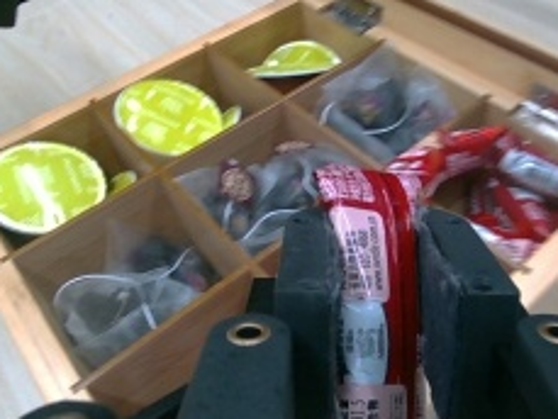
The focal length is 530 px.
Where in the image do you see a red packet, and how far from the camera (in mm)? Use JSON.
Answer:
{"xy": [366, 276], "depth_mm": 80}

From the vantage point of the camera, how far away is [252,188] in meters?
0.239

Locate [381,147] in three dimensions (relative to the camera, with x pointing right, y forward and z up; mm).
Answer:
(49, 247, 29)

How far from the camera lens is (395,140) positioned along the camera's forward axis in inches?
10.14

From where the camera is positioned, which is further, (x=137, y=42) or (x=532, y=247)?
(x=137, y=42)

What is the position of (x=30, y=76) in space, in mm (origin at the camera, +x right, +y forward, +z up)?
(-196, 440, 106)

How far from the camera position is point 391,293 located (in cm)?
8.0

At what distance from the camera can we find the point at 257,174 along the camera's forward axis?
0.245m

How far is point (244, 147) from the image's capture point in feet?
0.840

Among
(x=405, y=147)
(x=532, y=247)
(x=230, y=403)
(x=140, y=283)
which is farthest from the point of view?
(x=405, y=147)

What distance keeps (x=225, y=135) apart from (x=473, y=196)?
0.120m

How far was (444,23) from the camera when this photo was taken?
0.862ft

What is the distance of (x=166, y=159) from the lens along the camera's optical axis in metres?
0.263

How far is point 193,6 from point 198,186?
1.021ft

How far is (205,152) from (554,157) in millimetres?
155

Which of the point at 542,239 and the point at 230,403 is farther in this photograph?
the point at 542,239

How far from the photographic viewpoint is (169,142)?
266mm

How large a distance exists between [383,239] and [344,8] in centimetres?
26.1
